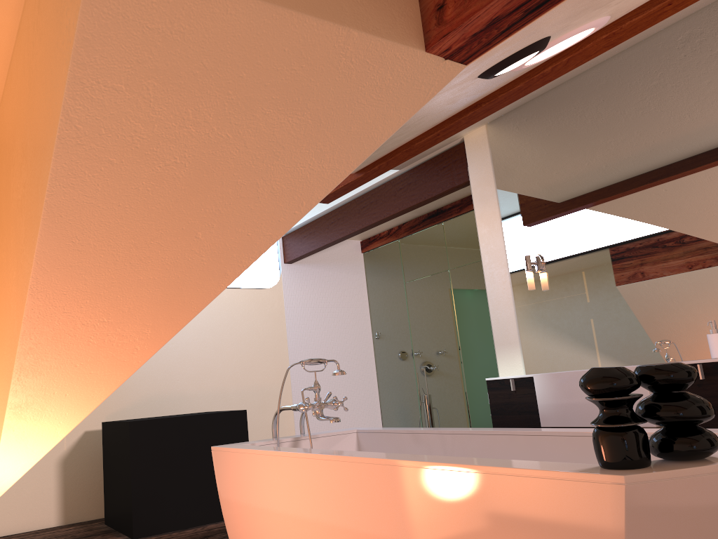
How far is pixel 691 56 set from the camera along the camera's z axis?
10.0ft

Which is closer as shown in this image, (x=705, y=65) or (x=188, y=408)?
(x=705, y=65)

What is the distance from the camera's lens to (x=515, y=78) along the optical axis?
260cm

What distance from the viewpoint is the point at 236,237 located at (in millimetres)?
1566

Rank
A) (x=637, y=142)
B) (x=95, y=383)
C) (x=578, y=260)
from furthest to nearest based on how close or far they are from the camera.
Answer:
1. (x=578, y=260)
2. (x=637, y=142)
3. (x=95, y=383)

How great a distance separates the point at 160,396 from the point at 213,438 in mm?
1174

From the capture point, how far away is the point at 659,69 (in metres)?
3.19

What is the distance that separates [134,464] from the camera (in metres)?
4.23

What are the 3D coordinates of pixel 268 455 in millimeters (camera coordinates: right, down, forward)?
(-350, 620, 2397)

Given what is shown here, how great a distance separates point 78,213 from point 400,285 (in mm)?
5310

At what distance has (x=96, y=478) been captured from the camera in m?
5.10

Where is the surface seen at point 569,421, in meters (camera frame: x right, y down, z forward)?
(1.03, 0.62, 3.05)

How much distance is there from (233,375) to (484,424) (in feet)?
7.81

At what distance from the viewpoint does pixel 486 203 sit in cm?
414

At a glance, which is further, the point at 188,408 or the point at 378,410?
the point at 378,410

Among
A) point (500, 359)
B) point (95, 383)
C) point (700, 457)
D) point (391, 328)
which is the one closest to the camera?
point (700, 457)

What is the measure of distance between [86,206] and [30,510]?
14.5ft

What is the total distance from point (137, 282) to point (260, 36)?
0.70 m

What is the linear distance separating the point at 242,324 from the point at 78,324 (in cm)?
449

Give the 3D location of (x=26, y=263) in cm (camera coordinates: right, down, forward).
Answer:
(-78, -7, 147)

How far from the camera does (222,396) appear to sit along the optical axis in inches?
229

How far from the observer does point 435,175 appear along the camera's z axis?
4.59 meters
